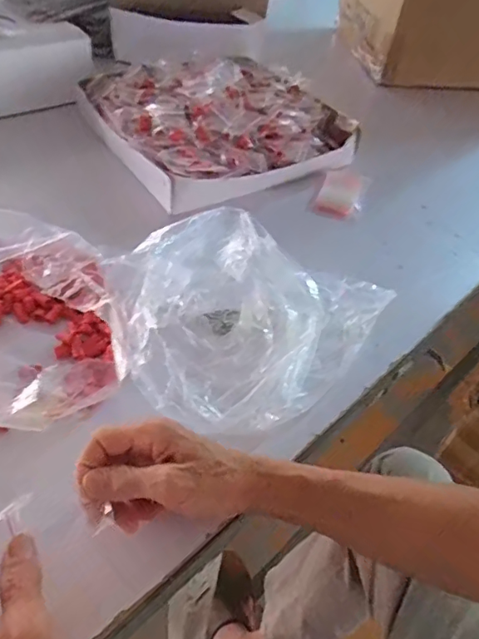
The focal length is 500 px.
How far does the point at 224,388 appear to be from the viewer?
47.7 centimetres

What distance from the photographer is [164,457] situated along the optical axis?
36.2 cm

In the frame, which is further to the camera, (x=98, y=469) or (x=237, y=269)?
(x=237, y=269)

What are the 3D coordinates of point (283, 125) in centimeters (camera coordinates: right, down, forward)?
(6.8, -29.5, 76.6)

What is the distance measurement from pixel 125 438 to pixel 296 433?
107.8 cm

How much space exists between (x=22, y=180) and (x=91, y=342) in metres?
0.563

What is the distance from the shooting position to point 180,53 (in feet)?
3.060

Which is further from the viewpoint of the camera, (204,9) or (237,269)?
(204,9)

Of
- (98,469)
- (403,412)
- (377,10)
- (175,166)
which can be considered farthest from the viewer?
(403,412)

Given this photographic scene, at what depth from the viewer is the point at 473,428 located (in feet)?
3.468

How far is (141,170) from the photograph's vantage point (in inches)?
28.14

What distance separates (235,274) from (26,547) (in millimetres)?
330

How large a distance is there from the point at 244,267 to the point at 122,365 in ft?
0.591

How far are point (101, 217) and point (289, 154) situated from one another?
44.7 centimetres

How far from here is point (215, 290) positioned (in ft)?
1.813

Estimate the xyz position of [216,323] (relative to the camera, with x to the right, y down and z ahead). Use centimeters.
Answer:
(-2.5, 0.4, 55.1)

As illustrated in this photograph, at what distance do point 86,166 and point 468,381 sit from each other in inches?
34.62

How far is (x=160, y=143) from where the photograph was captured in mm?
711

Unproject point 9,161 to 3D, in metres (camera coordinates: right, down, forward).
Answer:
(-0.418, -0.286, 0.916)

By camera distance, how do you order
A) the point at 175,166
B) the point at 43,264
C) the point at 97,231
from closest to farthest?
the point at 43,264, the point at 175,166, the point at 97,231

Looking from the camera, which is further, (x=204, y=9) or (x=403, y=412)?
(x=403, y=412)

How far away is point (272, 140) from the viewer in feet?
2.430

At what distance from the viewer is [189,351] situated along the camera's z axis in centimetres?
51.4
